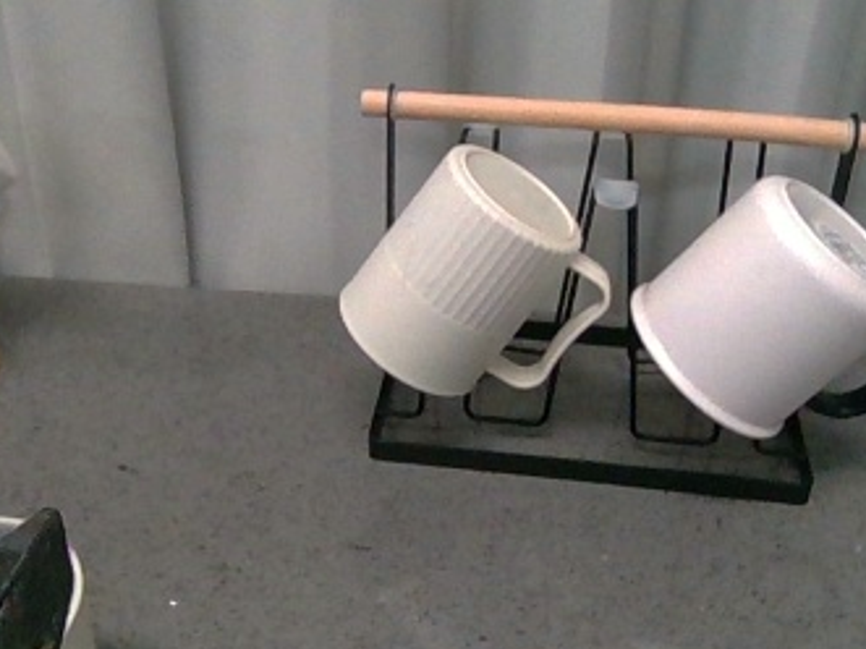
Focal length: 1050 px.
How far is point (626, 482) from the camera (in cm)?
52.6
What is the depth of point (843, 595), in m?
0.46
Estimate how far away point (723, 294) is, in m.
0.45
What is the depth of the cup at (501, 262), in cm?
49.4
